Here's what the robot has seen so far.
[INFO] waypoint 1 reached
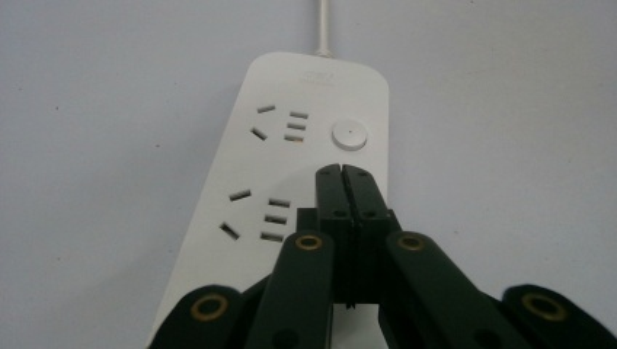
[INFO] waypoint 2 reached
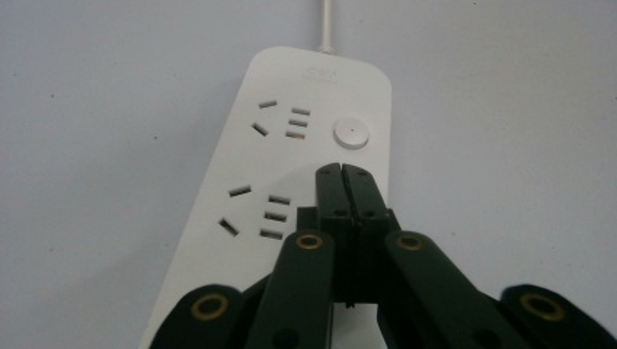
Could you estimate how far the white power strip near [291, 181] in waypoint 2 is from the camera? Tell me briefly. About 0.116 meters.
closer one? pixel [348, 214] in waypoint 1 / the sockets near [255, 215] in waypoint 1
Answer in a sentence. Pixel [348, 214] in waypoint 1 is in front.
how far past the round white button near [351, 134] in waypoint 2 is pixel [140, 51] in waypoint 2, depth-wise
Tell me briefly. About 0.056 meters.
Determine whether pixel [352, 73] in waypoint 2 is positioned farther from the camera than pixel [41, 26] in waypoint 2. no
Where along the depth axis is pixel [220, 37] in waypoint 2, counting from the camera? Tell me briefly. Approximately 0.198 meters.
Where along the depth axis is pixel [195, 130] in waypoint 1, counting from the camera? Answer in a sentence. That's 0.165 meters.
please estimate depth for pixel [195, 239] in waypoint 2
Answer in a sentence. The depth is 0.101 meters.
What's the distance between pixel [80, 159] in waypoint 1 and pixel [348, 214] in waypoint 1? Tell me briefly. Straight line: 0.141 meters.
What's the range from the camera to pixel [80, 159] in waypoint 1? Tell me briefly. Depth: 0.151 meters.
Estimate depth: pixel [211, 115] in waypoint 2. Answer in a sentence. I'd estimate 0.166 meters.
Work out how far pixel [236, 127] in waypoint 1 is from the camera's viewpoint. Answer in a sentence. It's 0.129 meters away.
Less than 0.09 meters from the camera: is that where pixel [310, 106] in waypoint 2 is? no
